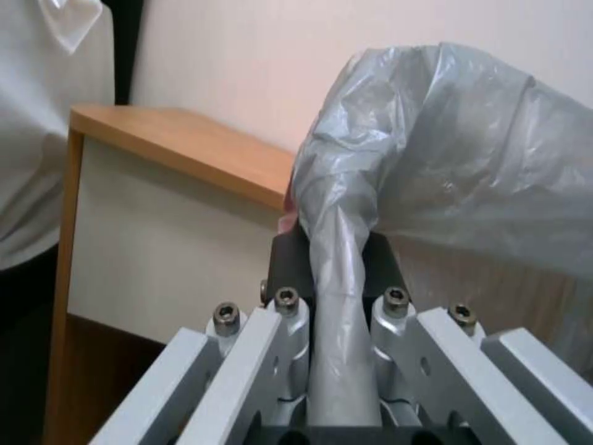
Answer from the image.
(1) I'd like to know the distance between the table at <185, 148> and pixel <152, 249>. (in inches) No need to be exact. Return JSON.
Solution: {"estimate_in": 3}
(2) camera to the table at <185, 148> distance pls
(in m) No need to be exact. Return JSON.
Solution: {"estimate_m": 0.30}
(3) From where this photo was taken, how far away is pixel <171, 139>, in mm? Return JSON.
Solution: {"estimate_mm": 313}
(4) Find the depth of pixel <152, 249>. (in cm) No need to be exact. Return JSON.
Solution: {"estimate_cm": 30}
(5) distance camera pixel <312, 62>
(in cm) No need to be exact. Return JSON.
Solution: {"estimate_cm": 59}
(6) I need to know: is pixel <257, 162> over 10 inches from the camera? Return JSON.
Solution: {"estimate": true}
